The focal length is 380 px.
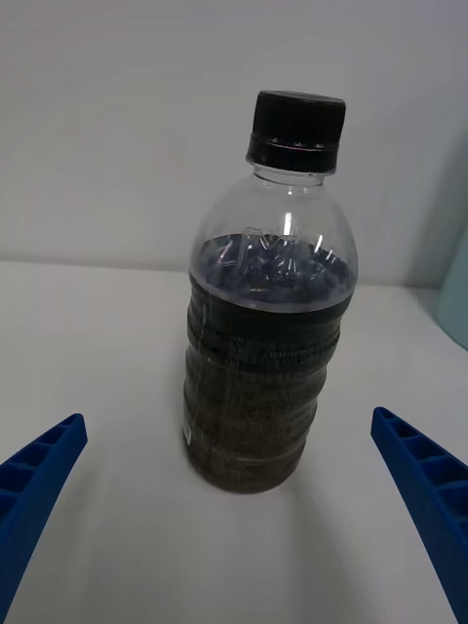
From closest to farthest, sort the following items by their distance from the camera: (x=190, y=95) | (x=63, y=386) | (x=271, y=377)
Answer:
(x=271, y=377)
(x=63, y=386)
(x=190, y=95)

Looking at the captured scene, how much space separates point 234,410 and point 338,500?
9.1cm

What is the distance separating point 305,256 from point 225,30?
252 millimetres

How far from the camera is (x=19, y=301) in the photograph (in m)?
0.33

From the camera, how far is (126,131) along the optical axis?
0.33 metres

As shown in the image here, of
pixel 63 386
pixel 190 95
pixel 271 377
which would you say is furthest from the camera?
pixel 190 95

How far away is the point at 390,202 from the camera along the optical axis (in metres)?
0.37

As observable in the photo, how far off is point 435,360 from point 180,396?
0.22 m

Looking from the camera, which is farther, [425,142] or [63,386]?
[425,142]

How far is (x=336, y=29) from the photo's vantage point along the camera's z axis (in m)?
0.29

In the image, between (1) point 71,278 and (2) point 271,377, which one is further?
(1) point 71,278

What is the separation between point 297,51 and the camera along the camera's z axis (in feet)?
0.98

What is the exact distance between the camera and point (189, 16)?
285 mm

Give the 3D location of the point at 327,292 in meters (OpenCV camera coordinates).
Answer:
(0.035, -0.008, 0.140)

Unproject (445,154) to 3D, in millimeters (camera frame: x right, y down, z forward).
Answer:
(193, -145, 344)

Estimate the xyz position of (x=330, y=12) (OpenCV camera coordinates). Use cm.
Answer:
(7.3, -22.6, 28.4)

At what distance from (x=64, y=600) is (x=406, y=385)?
25.1cm

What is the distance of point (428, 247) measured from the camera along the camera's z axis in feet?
1.31

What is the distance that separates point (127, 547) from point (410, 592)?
5.10 inches

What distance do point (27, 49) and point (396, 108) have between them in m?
0.30

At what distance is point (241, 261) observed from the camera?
13.6 centimetres

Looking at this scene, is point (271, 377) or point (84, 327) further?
point (84, 327)

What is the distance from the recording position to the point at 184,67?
30.5cm
